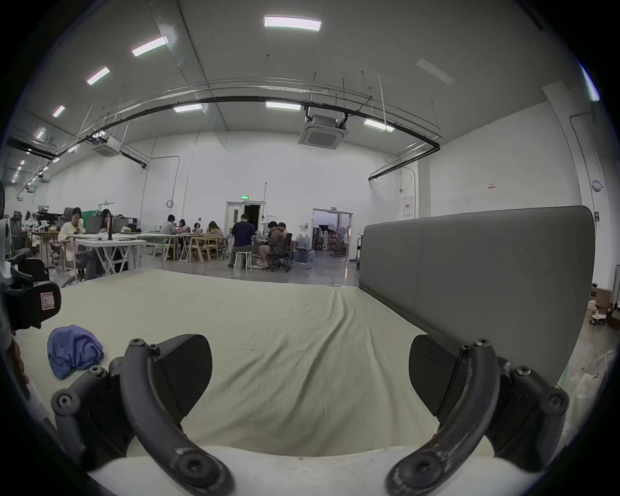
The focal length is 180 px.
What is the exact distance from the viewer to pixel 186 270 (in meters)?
3.36

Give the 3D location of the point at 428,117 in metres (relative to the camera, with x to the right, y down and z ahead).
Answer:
(3.995, -4.409, 4.305)

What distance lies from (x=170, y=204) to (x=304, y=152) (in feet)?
20.31

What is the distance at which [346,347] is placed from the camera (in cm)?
57.8

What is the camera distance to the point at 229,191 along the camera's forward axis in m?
6.71

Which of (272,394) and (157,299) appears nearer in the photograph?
(272,394)

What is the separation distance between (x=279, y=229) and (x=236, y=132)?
5450 mm

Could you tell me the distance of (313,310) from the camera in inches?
36.16

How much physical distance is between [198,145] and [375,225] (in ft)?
27.76

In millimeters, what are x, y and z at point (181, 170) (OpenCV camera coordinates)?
(-5498, -3330, 6191)

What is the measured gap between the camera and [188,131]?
596.9 centimetres

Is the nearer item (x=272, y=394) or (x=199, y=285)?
(x=272, y=394)

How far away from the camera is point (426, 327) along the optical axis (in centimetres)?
66.2

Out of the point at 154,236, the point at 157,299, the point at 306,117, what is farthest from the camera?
the point at 306,117

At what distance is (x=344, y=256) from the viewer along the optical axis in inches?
321.76

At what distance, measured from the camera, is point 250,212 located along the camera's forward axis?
22.809 feet

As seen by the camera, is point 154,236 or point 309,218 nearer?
point 154,236

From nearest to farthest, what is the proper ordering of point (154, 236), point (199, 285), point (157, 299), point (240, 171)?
point (157, 299) → point (199, 285) → point (154, 236) → point (240, 171)

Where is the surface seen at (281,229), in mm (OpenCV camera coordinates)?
(-749, -489, 4834)

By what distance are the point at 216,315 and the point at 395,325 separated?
81.2 centimetres

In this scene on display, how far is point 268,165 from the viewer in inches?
272.98

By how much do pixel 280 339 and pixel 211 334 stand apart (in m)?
0.26

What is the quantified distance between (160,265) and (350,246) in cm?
690.3
